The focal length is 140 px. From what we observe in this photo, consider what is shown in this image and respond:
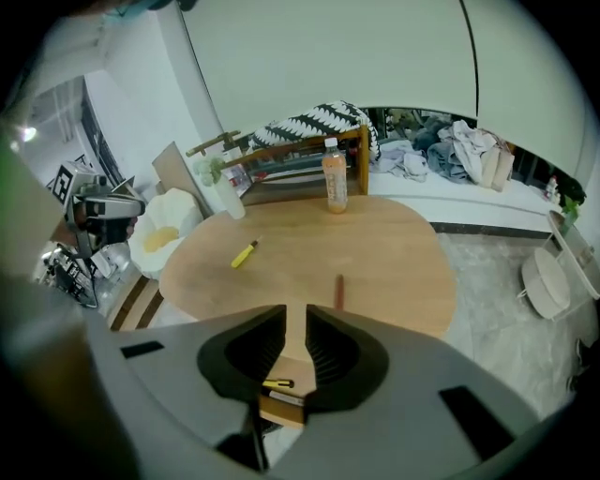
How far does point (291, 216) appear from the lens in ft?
1.655

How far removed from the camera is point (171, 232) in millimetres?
1092

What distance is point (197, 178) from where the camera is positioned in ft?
3.521

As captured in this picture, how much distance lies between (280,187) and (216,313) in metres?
0.676

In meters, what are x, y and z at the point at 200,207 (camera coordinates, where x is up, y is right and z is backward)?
(0.300, -0.954, -1.228)

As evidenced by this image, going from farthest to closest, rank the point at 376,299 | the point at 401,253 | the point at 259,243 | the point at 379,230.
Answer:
the point at 259,243, the point at 379,230, the point at 401,253, the point at 376,299

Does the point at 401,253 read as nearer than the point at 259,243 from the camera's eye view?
Yes

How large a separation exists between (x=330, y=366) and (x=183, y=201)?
157.4cm

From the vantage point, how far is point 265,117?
768 millimetres

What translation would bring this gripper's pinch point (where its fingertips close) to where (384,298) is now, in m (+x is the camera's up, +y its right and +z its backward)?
(-0.061, 0.172, -0.127)

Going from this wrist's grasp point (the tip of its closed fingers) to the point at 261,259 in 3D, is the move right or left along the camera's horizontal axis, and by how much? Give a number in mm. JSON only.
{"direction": "left", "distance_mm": 95}

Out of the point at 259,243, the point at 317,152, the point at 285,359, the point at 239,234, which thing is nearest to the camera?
the point at 285,359

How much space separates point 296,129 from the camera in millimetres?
361

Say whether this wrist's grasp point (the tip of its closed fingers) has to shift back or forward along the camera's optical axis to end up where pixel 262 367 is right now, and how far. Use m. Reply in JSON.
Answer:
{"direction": "back", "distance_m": 0.036}

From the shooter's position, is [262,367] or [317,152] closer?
[262,367]

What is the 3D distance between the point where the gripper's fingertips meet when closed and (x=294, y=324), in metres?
0.176

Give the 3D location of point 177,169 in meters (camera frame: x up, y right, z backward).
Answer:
(0.647, -1.123, -1.026)

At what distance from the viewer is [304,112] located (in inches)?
13.59

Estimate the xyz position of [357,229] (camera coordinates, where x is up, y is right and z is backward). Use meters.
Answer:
(0.025, 0.168, -0.380)

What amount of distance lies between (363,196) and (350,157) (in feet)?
1.343

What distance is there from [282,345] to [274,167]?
4.111 feet

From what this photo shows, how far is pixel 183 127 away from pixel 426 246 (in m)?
1.500

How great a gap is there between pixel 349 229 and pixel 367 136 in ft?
1.004

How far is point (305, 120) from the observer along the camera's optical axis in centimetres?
34.6

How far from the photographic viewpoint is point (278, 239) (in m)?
0.429

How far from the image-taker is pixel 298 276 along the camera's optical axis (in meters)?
0.322
